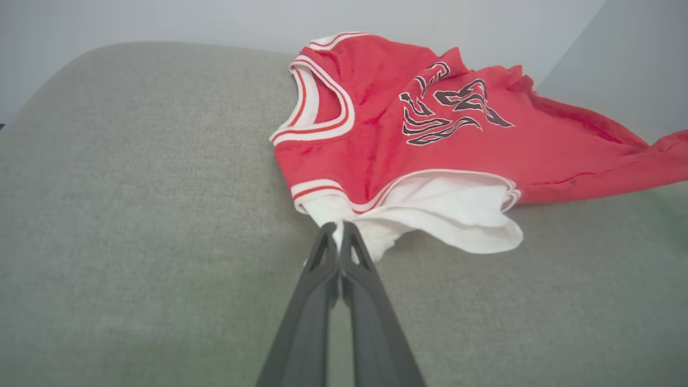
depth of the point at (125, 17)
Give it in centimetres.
46.9
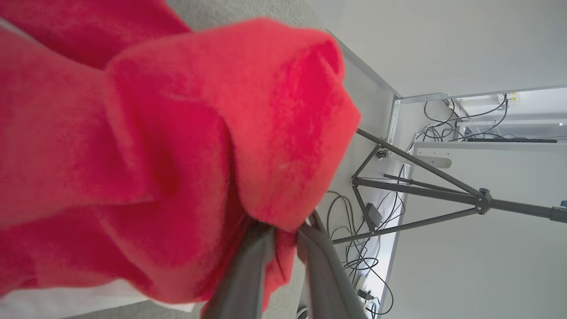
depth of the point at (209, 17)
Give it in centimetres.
15.7
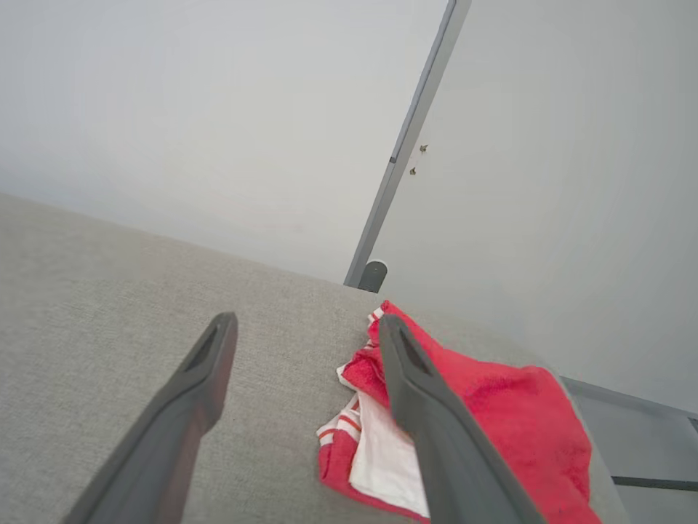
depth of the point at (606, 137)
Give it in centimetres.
62.1
